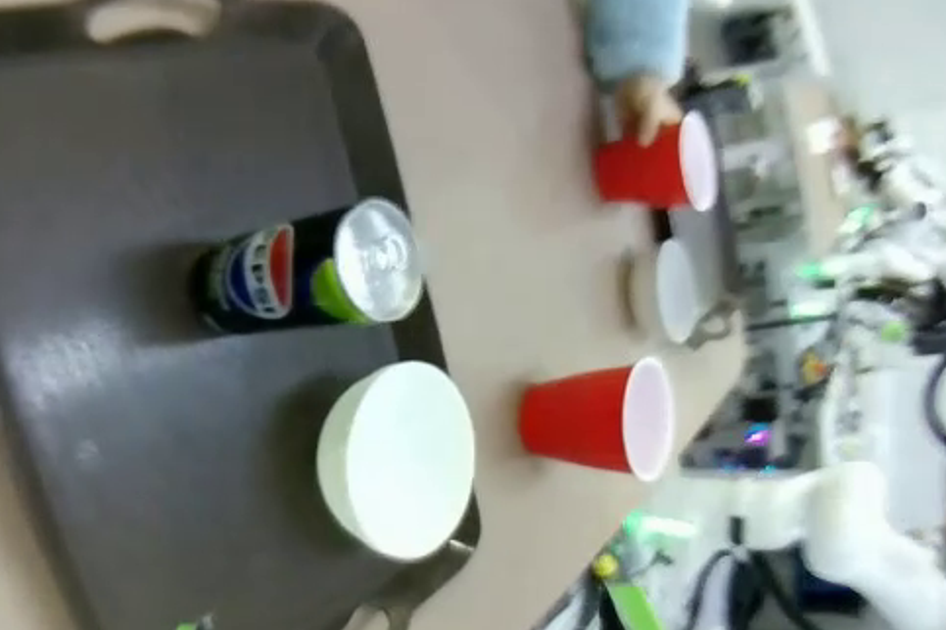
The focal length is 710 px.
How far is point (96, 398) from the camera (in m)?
0.32
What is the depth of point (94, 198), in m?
0.32
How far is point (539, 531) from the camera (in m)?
0.61
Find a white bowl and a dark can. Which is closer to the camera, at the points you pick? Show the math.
White bowl: pixel (396, 456), depth ≈ 39.0 cm
Dark can: pixel (312, 267), depth ≈ 28.8 cm
Compare the depths: 28.8 < 39.0
Answer: dark can
